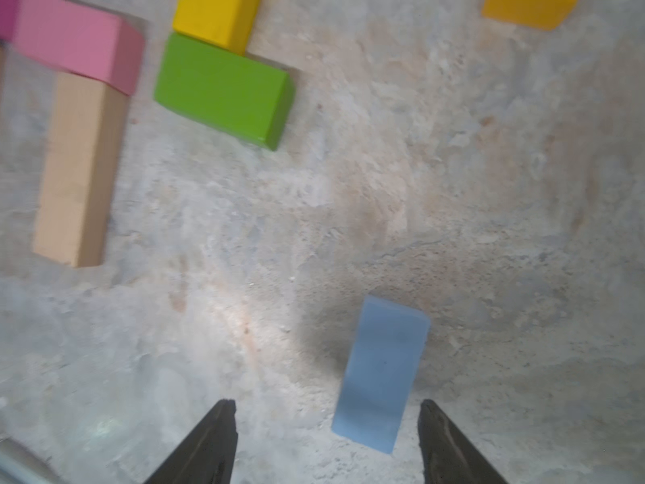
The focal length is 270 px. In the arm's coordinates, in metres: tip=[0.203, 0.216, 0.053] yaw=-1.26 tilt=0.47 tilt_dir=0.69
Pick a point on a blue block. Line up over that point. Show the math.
Blue block: at (382, 372)
Where the gripper would land: (340, 360)
Offset right in the image ≈ 0.020 m
Offset up in the image ≈ 0.004 m
Image right, in the arm's axes = (cos(yaw), sin(yaw)) = (cos(-1.26), sin(-1.26)) = (0.306, -0.952)
Image up, in the arm's axes = (-sin(yaw), cos(yaw)) = (0.952, 0.306)
Move = offset right × image right + offset up × image up = 0.020 × (0.306, -0.952) + 0.004 × (0.952, 0.306) = (0.010, -0.018) m
New position = tip + move = (0.203, 0.216) + (0.010, -0.018) = (0.213, 0.198) m
Length of the move = √(0.010² + (-0.018)²) = 0.021 m
Lined up to begin with (within 0.02 m)? 0.021 ≥ 0.02, so no
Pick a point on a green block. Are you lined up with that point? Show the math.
Green block: at (220, 89)
Where the gripper would land: (340, 360)
Offset right in the image ≈ -0.055 m
Offset up in the image ≈ 0.121 m
Image right, in the arm's axes = (cos(yaw), sin(yaw)) = (cos(-1.26), sin(-1.26)) = (0.306, -0.952)
Image up, in the arm's axes = (-sin(yaw), cos(yaw)) = (0.952, 0.306)
Move = offset right × image right + offset up × image up = -0.055 × (0.306, -0.952) + 0.121 × (0.952, 0.306) = (0.098, 0.089) m
New position = tip + move = (0.203, 0.216) + (0.098, 0.089) = (0.301, 0.305) m
Length of the move = √(0.098² + 0.089²) = 0.132 m
Lined up (within 0.02 m)? 0.132 ≥ 0.02, so no
